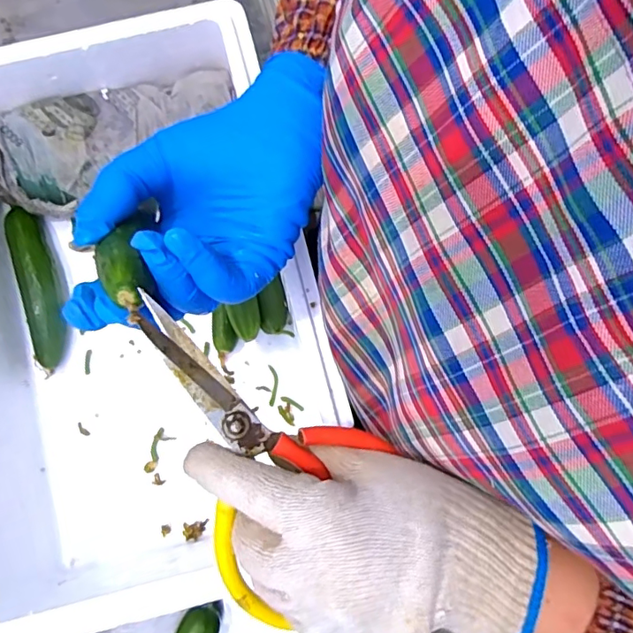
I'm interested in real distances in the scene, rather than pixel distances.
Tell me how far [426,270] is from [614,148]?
2.98 inches

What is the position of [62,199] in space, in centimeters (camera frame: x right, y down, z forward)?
(-21.6, -9.9, 43.4)

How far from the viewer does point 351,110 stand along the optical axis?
0.22m

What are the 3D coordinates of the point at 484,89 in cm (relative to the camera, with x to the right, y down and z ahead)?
(5.6, -7.6, 17.5)

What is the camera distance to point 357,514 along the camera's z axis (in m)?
0.22

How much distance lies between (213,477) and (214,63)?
350 mm

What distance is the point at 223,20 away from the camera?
393 millimetres

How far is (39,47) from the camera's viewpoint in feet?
1.26

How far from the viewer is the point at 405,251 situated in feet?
0.71

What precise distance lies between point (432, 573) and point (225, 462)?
10.1cm

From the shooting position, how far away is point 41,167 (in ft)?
1.36

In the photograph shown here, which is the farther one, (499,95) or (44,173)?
(44,173)

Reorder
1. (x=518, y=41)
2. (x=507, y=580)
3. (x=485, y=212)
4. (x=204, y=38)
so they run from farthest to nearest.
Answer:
(x=204, y=38)
(x=507, y=580)
(x=485, y=212)
(x=518, y=41)

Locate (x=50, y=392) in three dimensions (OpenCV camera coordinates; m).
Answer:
(-0.230, 0.066, 0.442)

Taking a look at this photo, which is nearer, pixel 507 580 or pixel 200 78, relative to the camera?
pixel 507 580

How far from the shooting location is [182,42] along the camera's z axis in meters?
0.41

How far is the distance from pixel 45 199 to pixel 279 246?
269 mm

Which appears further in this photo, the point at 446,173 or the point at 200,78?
the point at 200,78

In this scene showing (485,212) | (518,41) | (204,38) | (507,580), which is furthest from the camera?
(204,38)

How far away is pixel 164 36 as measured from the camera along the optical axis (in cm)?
39.5

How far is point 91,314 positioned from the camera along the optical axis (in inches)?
9.69

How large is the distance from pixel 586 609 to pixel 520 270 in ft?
0.50

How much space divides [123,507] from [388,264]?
13.06 inches
